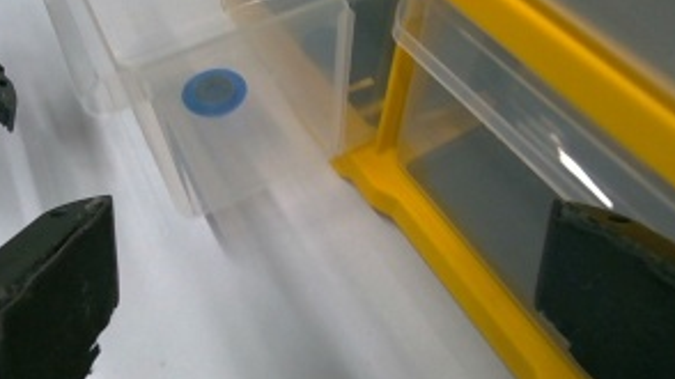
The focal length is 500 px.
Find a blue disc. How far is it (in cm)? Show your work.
Location: (214, 90)
Edge pixels: (182, 93), (244, 93)
Size in pixels = 244 - 182 = 62 px
Real size ≈ 2.0 cm
Distance = focal length · real size / size in pixels = 500 · 2.0 / 62 = 16.1 cm
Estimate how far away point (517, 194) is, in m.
0.151
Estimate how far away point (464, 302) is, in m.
0.186
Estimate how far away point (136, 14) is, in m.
0.252
